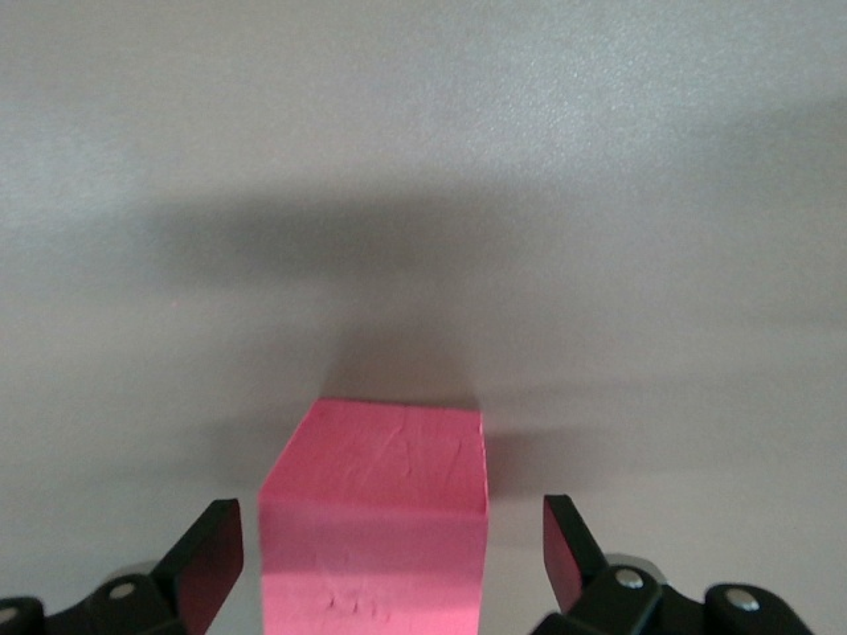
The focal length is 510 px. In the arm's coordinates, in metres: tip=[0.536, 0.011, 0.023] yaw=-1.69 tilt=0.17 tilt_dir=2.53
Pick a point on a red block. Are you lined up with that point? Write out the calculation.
Red block: at (375, 492)
Where the gripper would land: (393, 505)
Error right in the picture ≈ -0.001 m
Error up in the picture ≈ 0.020 m
Picture right, in the arm's axes = (cos(yaw), sin(yaw)) = (cos(-1.69), sin(-1.69)) = (-0.119, -0.993)
Picture up, in the arm's axes = (-sin(yaw), cos(yaw)) = (0.993, -0.119)
Move = error right * picture right + error up * picture up = -0.001 * (-0.119, -0.993) + 0.020 * (0.993, -0.119) = (0.020, -0.001) m
Target = tip + move = (0.536, 0.011) + (0.020, -0.001) = (0.556, 0.010) m
Length of the move = sqrt(0.020^2 + (-0.001)^2) = 0.02002 m
Lined up (within 0.02 m)? 0.02002 >= 0.02, so no
